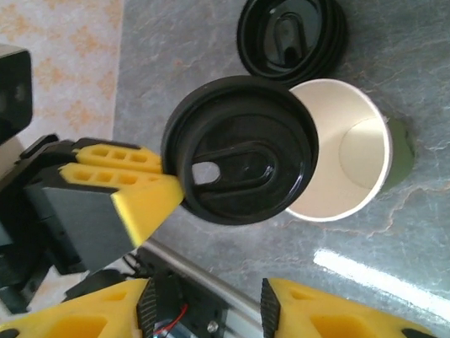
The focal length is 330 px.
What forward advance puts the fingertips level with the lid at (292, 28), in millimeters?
It's 244mm.
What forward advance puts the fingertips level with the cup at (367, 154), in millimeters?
It's 192mm.
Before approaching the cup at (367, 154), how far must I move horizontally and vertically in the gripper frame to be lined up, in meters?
To line the gripper up with the cup at (367, 154) in its own frame, it should move 0.138m to the right and 0.040m down.
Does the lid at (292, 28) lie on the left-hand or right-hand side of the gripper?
Looks like right.
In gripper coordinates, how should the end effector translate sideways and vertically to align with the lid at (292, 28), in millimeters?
It's 75mm to the right and 58mm up in the gripper's frame.
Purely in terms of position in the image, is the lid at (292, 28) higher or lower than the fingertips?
In the image, the lid at (292, 28) appears higher than the fingertips.
